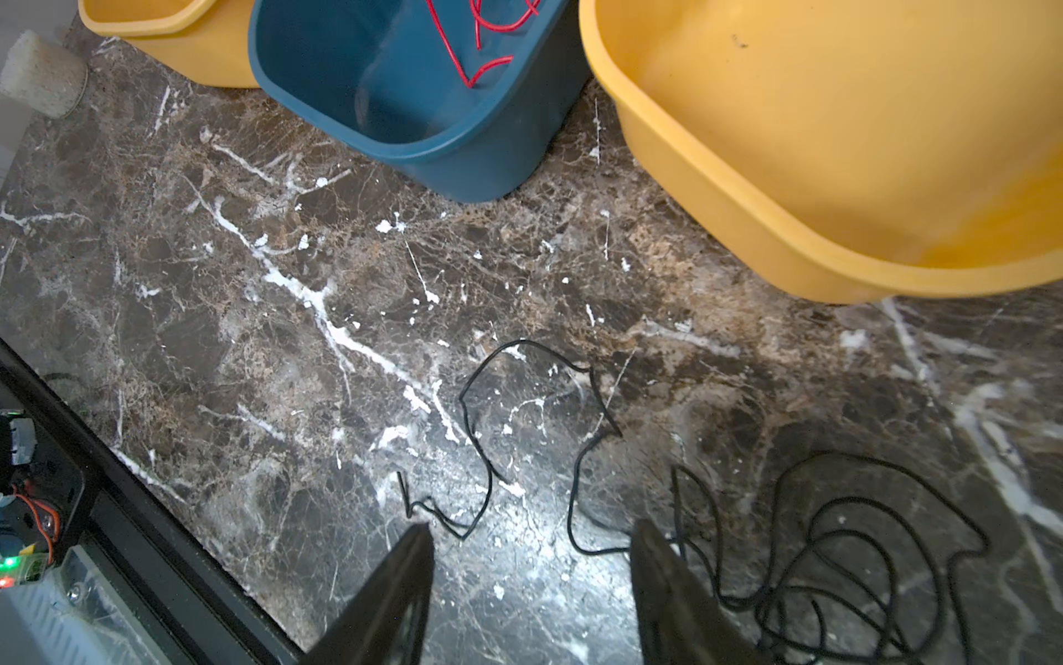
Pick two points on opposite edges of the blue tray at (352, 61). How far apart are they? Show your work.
Physical span ≈ 13.6 cm
Opposite edges: (278, 101), (574, 101)
Apparent span = 574 - 278 = 296 px
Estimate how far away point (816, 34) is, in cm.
16.1
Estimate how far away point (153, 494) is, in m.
0.25
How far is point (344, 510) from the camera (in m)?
0.20
